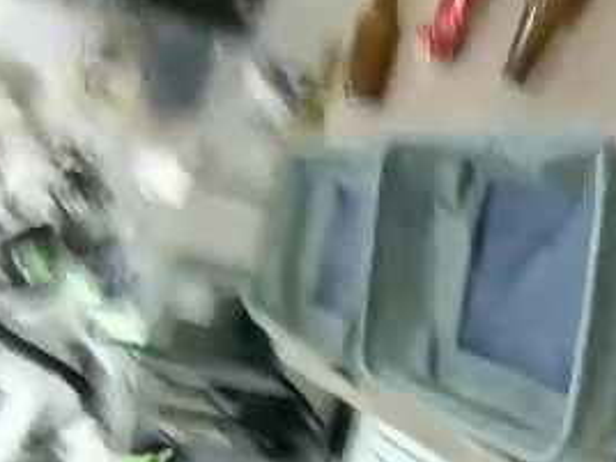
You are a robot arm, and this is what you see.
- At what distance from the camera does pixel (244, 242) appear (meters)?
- Roughly 2.604 meters from the viewpoint.
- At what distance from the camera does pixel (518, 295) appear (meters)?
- Roughly 0.692 meters from the viewpoint.
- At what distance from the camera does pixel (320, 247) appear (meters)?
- Roughly 1.074 meters from the viewpoint.
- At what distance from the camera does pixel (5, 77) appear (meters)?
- Roughly 5.131 meters from the viewpoint.
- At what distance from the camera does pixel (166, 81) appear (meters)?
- Roughly 2.391 meters from the viewpoint.
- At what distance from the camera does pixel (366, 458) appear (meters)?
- Roughly 1.113 meters from the viewpoint.
